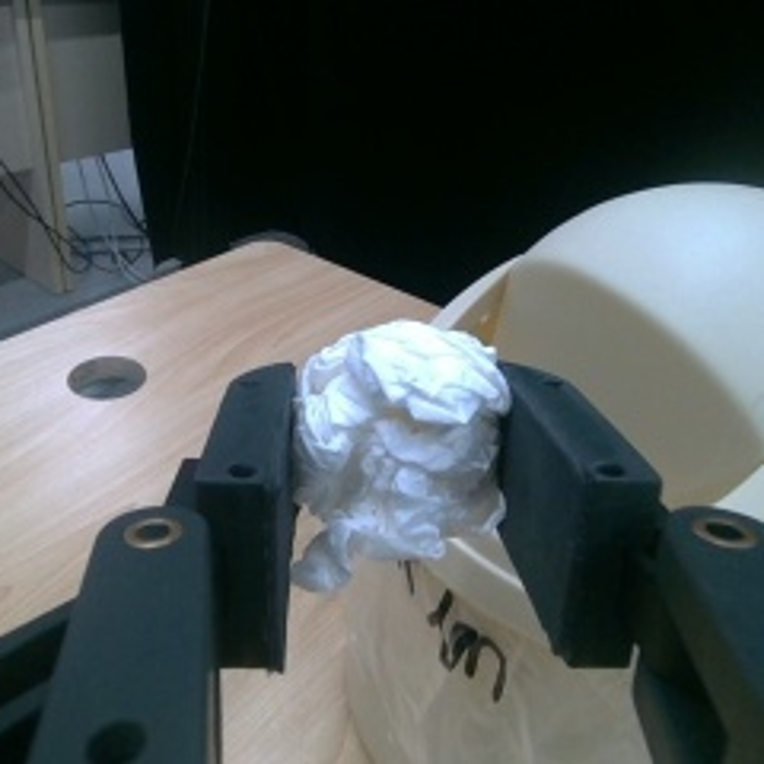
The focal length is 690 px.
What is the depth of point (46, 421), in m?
0.409
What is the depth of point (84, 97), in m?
1.549
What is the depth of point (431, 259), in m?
1.279
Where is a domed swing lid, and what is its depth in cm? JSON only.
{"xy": [701, 329], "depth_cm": 16.1}
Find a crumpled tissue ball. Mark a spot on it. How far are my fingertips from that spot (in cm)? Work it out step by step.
Where the fingertips would meet: pixel (380, 428), depth ≈ 11.4 cm
Crumpled tissue ball: pixel (402, 434), depth ≈ 9.4 cm
Forward = object depth − fingertip depth = 9.4 − 11.4 = -2.0 cm
Right of the fingertips ≈ 0.1 cm
Down from the fingertips ≈ 0.0 cm
Total distance = √(forward² + right² + down²) = √((-2.0)² + 0.1² + 0.0²) = 2.0 cm
